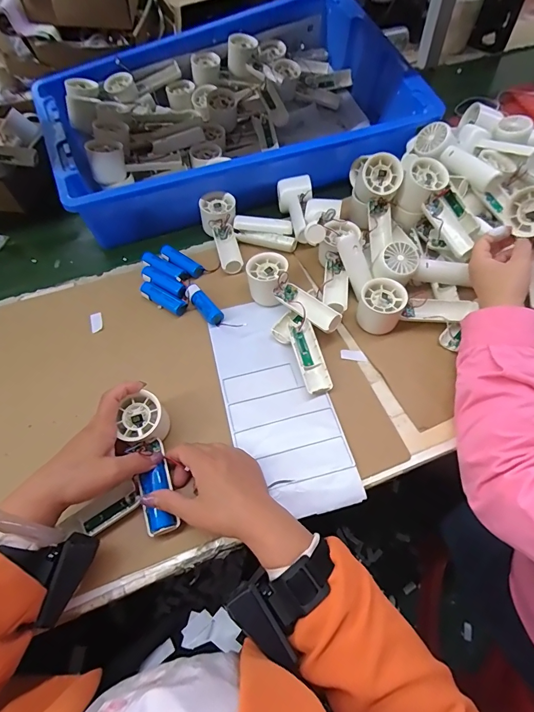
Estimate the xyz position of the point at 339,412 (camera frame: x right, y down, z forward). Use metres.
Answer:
(0.087, 0.069, 0.457)

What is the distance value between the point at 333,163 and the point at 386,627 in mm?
668

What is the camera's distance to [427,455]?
429mm

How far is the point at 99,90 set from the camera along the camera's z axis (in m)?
0.722

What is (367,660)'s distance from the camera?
28.8 centimetres

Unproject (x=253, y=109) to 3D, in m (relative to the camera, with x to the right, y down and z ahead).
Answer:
(-0.027, -0.483, 0.739)

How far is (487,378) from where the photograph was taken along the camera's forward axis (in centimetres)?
39.6

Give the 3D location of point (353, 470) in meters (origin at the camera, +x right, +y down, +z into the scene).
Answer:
(0.095, 0.126, 0.415)

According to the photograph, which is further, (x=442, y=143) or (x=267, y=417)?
(x=442, y=143)

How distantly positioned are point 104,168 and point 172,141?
0.480ft

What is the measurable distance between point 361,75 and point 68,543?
36.26 inches

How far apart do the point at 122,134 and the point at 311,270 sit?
1.349 ft

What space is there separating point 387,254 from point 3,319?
0.562 metres

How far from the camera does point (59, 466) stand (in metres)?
0.347

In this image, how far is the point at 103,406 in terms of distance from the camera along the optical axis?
391 millimetres

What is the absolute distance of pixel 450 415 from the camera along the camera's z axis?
1.473ft

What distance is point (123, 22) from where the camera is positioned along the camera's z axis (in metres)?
0.759

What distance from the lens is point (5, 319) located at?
0.557 metres

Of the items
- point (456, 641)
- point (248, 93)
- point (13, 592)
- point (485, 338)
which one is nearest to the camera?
point (13, 592)

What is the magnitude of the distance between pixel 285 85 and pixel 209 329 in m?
0.541

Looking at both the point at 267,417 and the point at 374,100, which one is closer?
the point at 267,417

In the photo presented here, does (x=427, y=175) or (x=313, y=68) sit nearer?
(x=427, y=175)

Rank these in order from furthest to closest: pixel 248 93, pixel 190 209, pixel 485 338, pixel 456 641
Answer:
pixel 456 641 > pixel 248 93 > pixel 190 209 > pixel 485 338
